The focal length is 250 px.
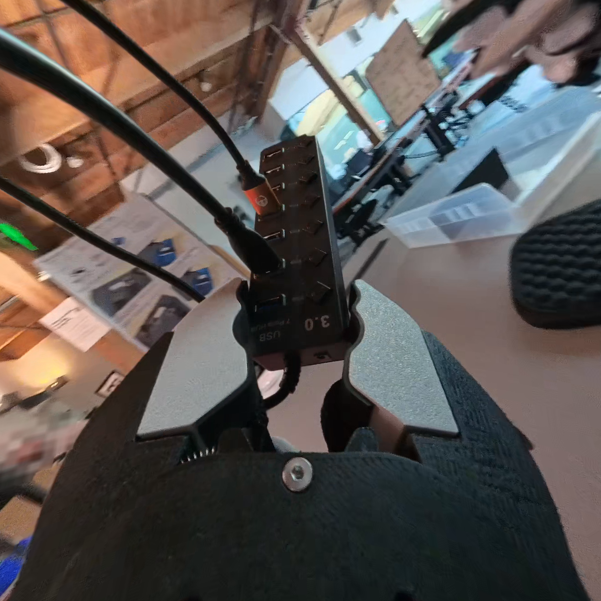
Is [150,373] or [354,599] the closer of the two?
[354,599]

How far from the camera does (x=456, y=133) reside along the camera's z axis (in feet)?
12.13

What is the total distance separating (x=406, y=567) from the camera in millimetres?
39

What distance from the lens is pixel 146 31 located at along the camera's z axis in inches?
107.76

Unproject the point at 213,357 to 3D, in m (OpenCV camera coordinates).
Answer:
(-0.028, 0.018, 0.080)

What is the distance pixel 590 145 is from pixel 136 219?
2.901 feet

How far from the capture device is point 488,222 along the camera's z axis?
1.284ft

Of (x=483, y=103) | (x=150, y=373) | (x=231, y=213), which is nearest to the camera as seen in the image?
(x=150, y=373)

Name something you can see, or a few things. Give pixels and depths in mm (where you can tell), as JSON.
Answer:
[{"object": "clear plastic tray", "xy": [455, 216]}, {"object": "short braided cord", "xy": [291, 380]}, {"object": "fat black plug", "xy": [252, 249], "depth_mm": 113}, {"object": "long black hub", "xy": [300, 247], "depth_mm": 130}, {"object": "worktop", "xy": [439, 312], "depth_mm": 382}, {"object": "orange plug", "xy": [263, 198], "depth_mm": 142}]

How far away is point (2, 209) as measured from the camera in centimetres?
297.5

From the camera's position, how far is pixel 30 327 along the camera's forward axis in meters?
4.87

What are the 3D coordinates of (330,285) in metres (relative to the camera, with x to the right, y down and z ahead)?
(0.014, -0.007, 0.114)

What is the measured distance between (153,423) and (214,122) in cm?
13.5

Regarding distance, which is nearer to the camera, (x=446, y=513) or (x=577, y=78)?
(x=446, y=513)

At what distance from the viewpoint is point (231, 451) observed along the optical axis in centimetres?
5.6

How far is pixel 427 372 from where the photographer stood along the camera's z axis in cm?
7.5

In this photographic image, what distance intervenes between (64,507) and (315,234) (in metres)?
0.12

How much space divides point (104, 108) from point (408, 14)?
7.38 m
